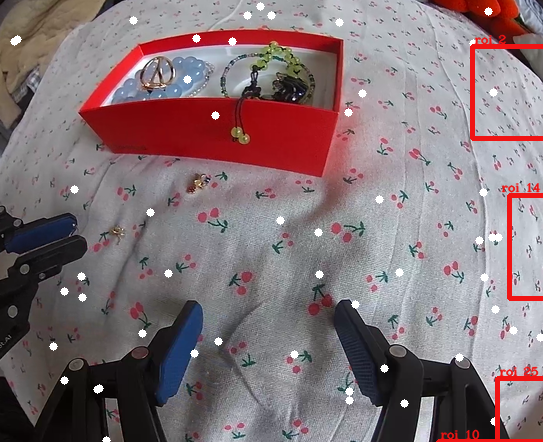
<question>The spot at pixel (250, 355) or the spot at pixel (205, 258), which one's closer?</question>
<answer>spot at pixel (250, 355)</answer>
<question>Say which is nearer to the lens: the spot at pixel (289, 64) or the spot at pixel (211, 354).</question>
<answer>spot at pixel (211, 354)</answer>
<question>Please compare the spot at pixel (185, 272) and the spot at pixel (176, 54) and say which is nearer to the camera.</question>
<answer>spot at pixel (185, 272)</answer>
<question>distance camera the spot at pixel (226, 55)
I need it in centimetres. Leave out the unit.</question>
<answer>16</answer>
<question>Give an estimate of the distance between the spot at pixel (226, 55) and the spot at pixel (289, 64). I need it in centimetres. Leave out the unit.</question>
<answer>5</answer>
